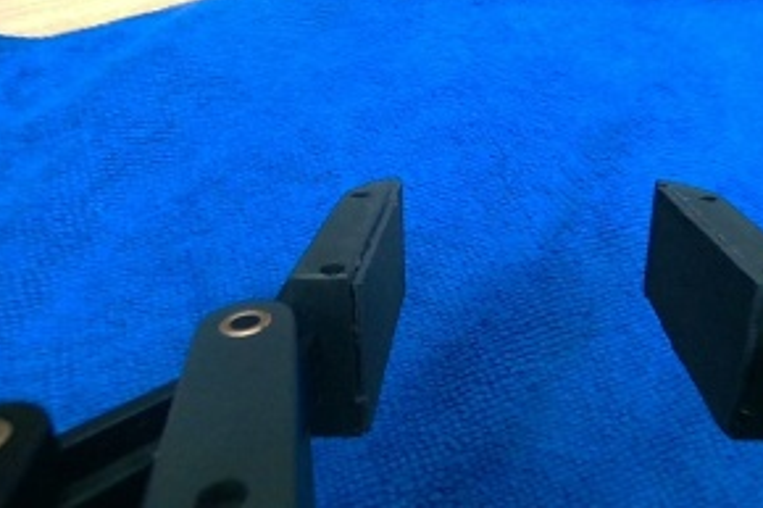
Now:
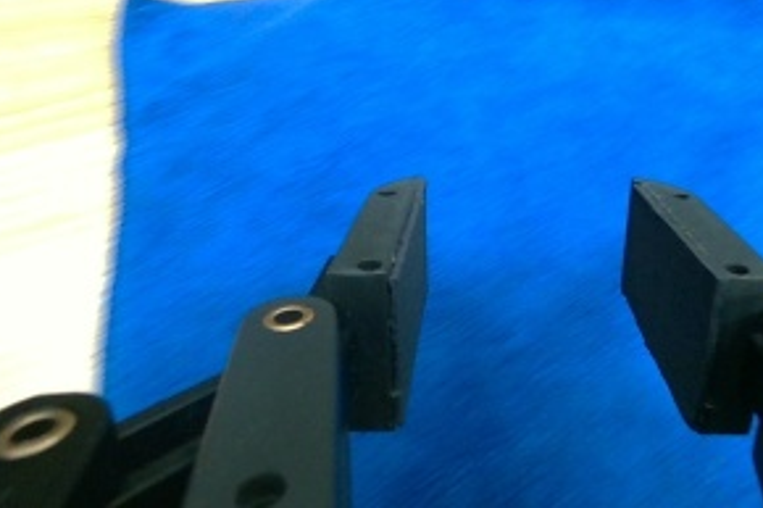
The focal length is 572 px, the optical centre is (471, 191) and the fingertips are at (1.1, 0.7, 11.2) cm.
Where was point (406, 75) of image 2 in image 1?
[278, 91]
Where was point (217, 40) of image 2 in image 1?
[63, 77]
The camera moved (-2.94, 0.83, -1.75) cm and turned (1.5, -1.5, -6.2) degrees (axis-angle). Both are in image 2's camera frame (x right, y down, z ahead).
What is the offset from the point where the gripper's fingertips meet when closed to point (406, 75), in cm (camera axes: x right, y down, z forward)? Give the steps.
In image 1: (278, 91)
Lens distortion: small
Without the rotation = (278, 91) rotated by (-1.5, 1.5, 6.2) degrees = (306, 88)
Disparity in x = 306 − 406 = -100 px
Pixels from centre = 306 − 471 = -165 px
Depth = (focal length × move right − pixels from centre × move ahead) / disparity = (572 × (-2.94) − (-165) × (-1.75)) / (-100) = (-1681.68 − 288.75) / (-100) = -1970.43 / (-100) = 19.7 cm
Right of the camera = (x − centre x) × depth / focal length = (406 − 471) × 19.7 / 572 = -2.2 cm
Down from the camera = (y − centre y) × depth / focal length = (75 − 191) × 19.7 / 572 = -4.0 cm
Offset = (right, down, depth) − fingertips = (-2.2, -4.0, 19.7) − (1.1, 0.7, 11.2) = (-3.3, -4.7, 8.5) cm
Between the fingers? no
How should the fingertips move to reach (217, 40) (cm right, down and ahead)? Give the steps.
In image 1: (63, 77)
Lens distortion: small
Without the rotation = (63, 77) rotated by (-1.5, 1.5, 6.2) degrees = (101, 53)
Disparity in x = 101 − 217 = -116 px
Pixels from centre = 101 − 471 = -370 px
Depth = (focal length × move right − pixels from centre × move ahead) / disparity = (572 × (-2.94) − (-370) × (-1.75)) / (-116) = (-1681.68 − 647.5) / (-116) = -2329.18 / (-116) = 20.1 cm
Right of the camera = (x − centre x) × depth / focal length = (217 − 471) × 20.1 / 572 = -8.9 cm
Down from the camera = (y − centre y) × depth / focal length = (40 − 191) × 20.1 / 572 = -5.3 cm
Offset = (right, down, depth) − fingertips = (-8.9, -5.3, 20.1) − (1.1, 0.7, 11.2) = (-10.0, -6.0, 8.9) cm
Between the fingers? no
